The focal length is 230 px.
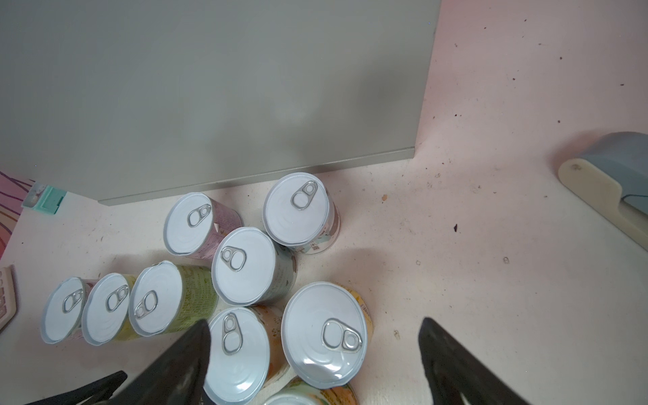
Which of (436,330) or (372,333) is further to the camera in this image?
(372,333)

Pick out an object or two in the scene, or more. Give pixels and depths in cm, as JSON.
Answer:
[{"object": "yellow-labelled can", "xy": [324, 333], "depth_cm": 18.9}]

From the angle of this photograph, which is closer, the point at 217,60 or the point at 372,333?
the point at 217,60

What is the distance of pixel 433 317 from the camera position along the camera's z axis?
0.719 feet

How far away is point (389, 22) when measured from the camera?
0.14 m

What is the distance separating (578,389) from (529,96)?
264 millimetres

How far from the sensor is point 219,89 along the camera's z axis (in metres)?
0.18

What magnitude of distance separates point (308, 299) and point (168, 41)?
0.21 meters

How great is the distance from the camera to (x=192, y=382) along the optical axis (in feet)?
0.26

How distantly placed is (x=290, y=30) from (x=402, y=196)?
0.640 feet

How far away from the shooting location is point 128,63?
163 millimetres

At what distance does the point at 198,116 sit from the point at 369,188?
0.20m

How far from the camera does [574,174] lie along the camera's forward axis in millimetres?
207

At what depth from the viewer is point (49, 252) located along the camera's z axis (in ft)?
1.45

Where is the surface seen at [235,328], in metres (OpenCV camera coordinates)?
(-0.070, 0.112, 0.214)

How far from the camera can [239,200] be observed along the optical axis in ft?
1.10

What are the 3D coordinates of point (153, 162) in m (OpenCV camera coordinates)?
(-0.200, -0.047, 0.290)

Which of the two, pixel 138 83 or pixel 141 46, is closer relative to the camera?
pixel 141 46
